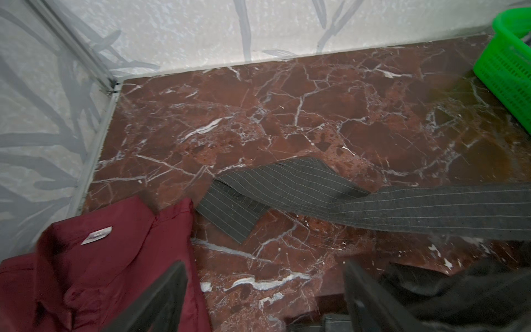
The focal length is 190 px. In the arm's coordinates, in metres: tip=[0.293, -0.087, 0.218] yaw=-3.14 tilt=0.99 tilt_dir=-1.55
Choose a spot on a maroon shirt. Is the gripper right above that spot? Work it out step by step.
Maroon shirt: pixel (69, 287)
Going straight down, the gripper lands at: (266, 278)
Offset right in the picture ≈ -0.268 m
Offset up in the picture ≈ -0.009 m
Picture right, in the arm's axes = (cos(yaw), sin(yaw)) = (cos(-3.14), sin(-3.14)) = (-1.000, -0.002)
Picture up, in the arm's axes = (-sin(yaw), cos(yaw)) = (0.002, -1.000)
Move = offset right · picture right + offset up · picture up = -0.268 · (-1.000, -0.002) + (-0.009) · (0.002, -1.000) = (0.268, 0.010) m
New position = tip + move = (0.293, -0.087) + (0.268, 0.010) = (0.561, -0.077) m
Length of the move = √(0.268² + 0.010²) = 0.268 m
Lined up (within 0.02 m)? 0.268 ≥ 0.02, so no
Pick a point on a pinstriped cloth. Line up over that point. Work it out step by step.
Pinstriped cloth: pixel (297, 186)
Going straight down, the gripper lands at: (266, 278)
Offset right in the picture ≈ 0.055 m
Offset up in the picture ≈ 0.131 m
Picture right, in the arm's axes = (cos(yaw), sin(yaw)) = (cos(-3.14), sin(-3.14)) = (-1.000, -0.002)
Picture up, in the arm's axes = (-sin(yaw), cos(yaw)) = (0.002, -1.000)
Move = offset right · picture right + offset up · picture up = 0.055 · (-1.000, -0.002) + 0.131 · (0.002, -1.000) = (-0.055, -0.131) m
New position = tip + move = (0.293, -0.087) + (-0.055, -0.131) = (0.238, -0.218) m
Length of the move = √((-0.055)² + (-0.131)²) = 0.142 m
Lined up before the move (within 0.02 m)? 0.142 ≥ 0.02, so no
